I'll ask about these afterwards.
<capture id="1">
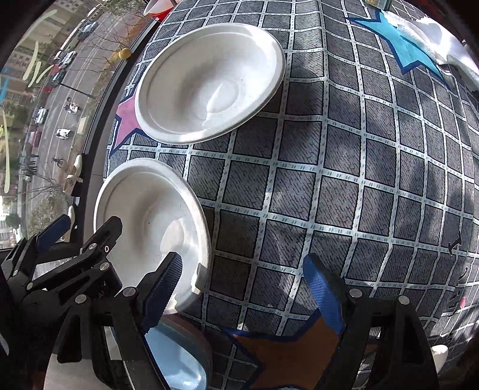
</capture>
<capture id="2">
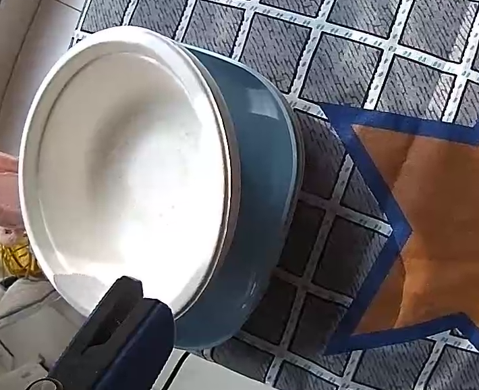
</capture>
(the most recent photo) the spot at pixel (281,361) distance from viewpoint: 0.33 m
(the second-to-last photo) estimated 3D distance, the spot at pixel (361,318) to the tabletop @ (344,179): 0.10 m
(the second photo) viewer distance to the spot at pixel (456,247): 0.27 m
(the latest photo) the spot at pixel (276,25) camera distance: 0.31 m
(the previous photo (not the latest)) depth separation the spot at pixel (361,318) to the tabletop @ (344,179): 0.07 m
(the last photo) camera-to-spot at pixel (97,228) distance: 0.33 m
